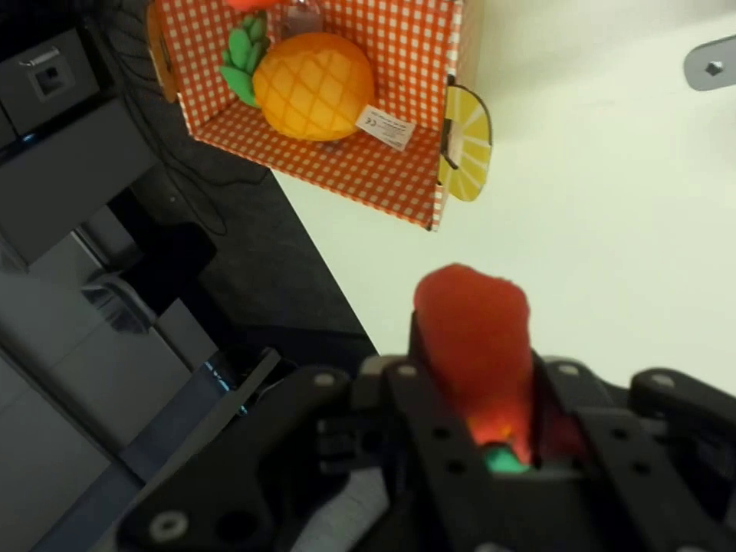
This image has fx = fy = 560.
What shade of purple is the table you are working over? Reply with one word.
White
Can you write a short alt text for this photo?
A robot gripper holds a soft red object above a white table, near a checkered box with a toy pineapple inside.
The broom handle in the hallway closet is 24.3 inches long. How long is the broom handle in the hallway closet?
The broom handle is 24.3 inches long.
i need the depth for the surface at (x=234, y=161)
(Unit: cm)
213.7cm
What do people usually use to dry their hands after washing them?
A towel
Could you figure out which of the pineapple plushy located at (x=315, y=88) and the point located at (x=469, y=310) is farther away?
the pineapple plushy
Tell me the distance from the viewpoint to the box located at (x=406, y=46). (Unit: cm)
44.8cm
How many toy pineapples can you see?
Just one
